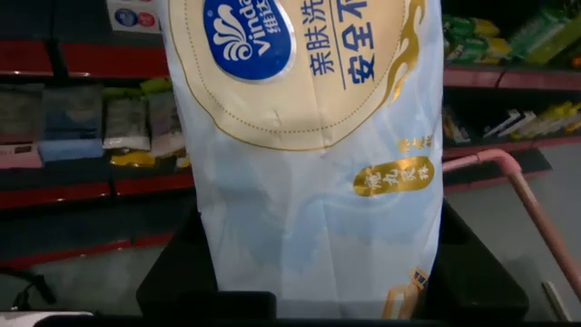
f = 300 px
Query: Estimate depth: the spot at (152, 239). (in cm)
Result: Estimated at 105.0 centimeters.
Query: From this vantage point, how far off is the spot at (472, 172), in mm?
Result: Roughly 1496 millimeters.
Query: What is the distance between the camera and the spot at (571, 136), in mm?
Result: Roughly 1326 millimeters.
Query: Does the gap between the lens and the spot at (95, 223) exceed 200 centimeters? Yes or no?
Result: No.
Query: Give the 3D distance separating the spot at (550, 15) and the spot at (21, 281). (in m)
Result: That's roughly 1.590 meters.
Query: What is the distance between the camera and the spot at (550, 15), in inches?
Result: It's 25.5 inches away.
